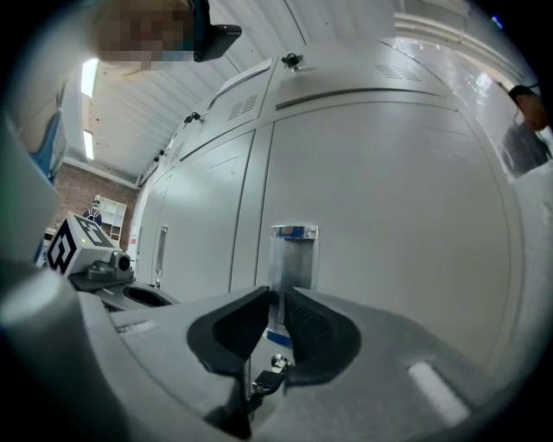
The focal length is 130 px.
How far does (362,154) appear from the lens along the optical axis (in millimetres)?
97

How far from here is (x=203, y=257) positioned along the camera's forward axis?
0.153 metres

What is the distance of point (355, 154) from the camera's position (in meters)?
0.099

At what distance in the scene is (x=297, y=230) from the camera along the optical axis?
0.116 m

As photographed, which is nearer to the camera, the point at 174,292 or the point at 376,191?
the point at 376,191

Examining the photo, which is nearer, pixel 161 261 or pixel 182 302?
pixel 182 302

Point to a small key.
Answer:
[275,366]

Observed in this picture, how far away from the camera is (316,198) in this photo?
10.7 centimetres

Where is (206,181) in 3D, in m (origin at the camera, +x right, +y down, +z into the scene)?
(-0.115, -0.063, 0.190)

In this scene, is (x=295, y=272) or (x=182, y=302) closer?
(x=295, y=272)

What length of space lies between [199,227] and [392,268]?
21.8cm

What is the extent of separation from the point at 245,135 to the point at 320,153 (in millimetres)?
125

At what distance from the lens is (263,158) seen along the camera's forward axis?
0.146 m

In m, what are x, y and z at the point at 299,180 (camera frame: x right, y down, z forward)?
(0.021, -0.037, 0.118)

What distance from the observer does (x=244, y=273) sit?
12.1cm

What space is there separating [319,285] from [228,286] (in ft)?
0.302

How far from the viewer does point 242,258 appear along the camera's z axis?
0.412 ft

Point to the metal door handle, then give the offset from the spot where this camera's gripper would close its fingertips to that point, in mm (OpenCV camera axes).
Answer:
(294,249), offset (22, -27, 7)

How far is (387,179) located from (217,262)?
0.186 metres
